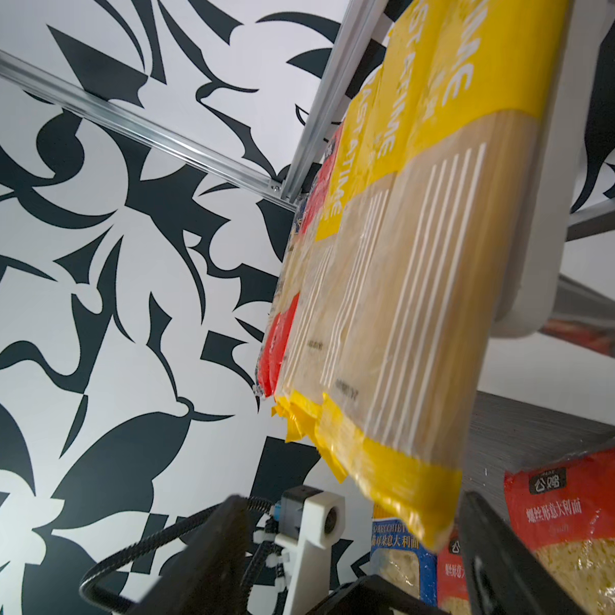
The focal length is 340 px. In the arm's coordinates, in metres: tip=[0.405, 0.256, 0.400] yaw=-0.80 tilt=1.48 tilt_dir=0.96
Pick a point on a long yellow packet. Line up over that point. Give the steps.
Long yellow packet: pixel (401, 393)
Where the gripper would land: (402, 519)
Error right in the image ≈ 0.016 m
Error up in the image ≈ 0.028 m
Image right, in the arm's axes = (cos(yaw), sin(yaw)) = (cos(-0.80), sin(-0.80)) = (0.697, -0.717)
Image up, in the arm's axes = (-sin(yaw), cos(yaw)) = (0.717, 0.697)
Move = error right × image right + error up × image up = 0.016 × (0.697, -0.717) + 0.028 × (0.717, 0.697) = (0.031, 0.008) m
Goal = tip + move = (0.405, 0.256) + (0.031, 0.008) = (0.436, 0.264) m
Length of the move = √(0.031² + 0.008²) = 0.032 m
Lined up already (within 0.02 m)? 0.032 ≥ 0.02, so no
